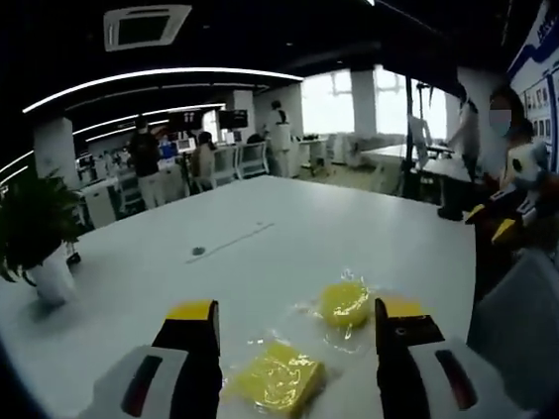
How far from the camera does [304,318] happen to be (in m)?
0.301

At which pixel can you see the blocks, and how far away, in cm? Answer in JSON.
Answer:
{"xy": [279, 377], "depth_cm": 17.4}

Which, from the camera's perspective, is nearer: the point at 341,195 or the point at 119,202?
the point at 341,195

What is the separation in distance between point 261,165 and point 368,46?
3.336 meters

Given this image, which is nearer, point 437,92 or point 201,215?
point 201,215

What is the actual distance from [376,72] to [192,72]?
4.428m

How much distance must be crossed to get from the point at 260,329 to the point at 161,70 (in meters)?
4.295

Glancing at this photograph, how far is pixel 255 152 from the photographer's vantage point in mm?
3162

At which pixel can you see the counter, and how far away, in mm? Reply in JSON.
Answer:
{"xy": [274, 254], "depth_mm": 488}

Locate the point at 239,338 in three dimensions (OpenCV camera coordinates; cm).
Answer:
(-6.5, 19.5, 27.2)

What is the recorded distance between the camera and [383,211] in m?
0.645

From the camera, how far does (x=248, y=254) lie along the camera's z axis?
500 millimetres

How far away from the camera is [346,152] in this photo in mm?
4923

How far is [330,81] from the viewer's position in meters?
4.699

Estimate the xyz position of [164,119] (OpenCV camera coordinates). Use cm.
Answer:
(-357.6, -268.6, 527.1)

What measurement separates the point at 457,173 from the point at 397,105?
4.187 metres

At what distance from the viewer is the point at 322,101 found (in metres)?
5.047

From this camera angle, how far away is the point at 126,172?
240.7cm

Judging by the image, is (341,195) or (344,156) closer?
(341,195)
